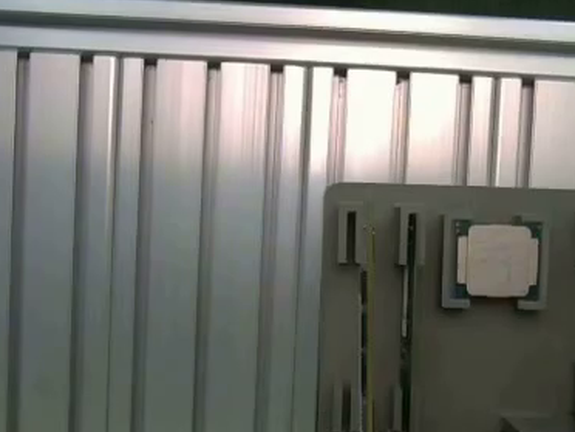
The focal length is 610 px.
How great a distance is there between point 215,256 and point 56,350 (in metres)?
0.119

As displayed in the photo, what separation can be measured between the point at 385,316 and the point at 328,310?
36mm

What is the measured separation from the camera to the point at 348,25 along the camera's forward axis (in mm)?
392

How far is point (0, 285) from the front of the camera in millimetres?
400

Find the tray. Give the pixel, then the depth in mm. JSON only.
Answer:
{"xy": [509, 369], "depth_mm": 366}

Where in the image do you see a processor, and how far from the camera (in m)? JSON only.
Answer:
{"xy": [496, 262], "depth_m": 0.358}

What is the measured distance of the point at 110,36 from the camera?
15.90 inches

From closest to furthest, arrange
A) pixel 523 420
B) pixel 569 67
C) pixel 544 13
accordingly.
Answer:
1. pixel 523 420
2. pixel 569 67
3. pixel 544 13

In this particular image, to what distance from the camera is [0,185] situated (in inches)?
15.89

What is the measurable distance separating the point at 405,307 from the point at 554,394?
0.112m

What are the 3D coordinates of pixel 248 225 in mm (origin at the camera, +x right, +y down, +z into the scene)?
(-24, 6, 391)

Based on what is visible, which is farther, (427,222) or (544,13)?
(544,13)

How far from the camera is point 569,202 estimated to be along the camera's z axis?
0.371m

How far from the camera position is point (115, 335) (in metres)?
0.393

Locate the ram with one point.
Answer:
(368, 353)

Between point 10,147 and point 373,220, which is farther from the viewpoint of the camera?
point 10,147

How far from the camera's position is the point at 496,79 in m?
0.389

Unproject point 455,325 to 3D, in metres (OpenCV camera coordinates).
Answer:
(0.105, 0.069, 0.370)

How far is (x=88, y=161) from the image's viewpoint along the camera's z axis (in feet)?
1.319

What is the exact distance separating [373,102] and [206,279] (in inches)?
6.07
